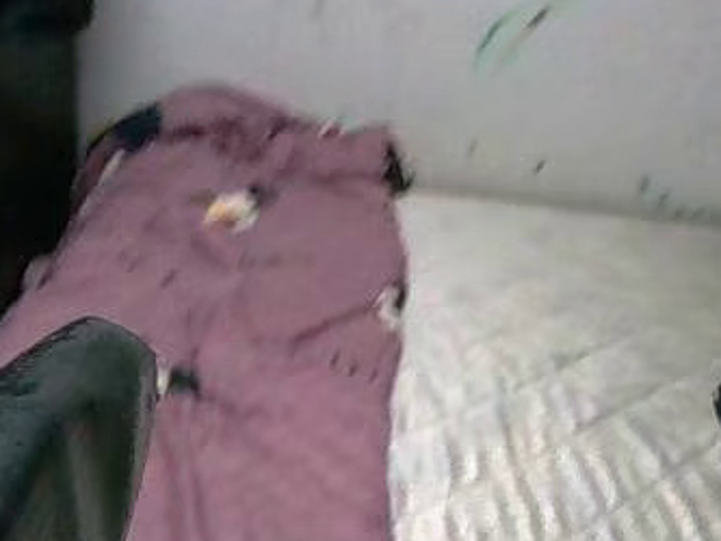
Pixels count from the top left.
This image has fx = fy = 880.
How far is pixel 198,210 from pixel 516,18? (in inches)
The segment joining pixel 198,210 and pixel 516,18 has a length of 22.6 in.

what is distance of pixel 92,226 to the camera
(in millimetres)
Looking through the camera, pixel 92,226 is about 1077 mm away.

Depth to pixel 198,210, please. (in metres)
Relative to the camera, pixel 198,210 sits at a depth of 1.121 m.

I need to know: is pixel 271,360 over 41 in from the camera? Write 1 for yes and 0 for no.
0

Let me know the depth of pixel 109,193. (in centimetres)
The distance between the lens and pixel 109,193 is 118.3 cm.

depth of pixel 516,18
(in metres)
Looking through the camera, pixel 516,18 is about 1.338 m away.

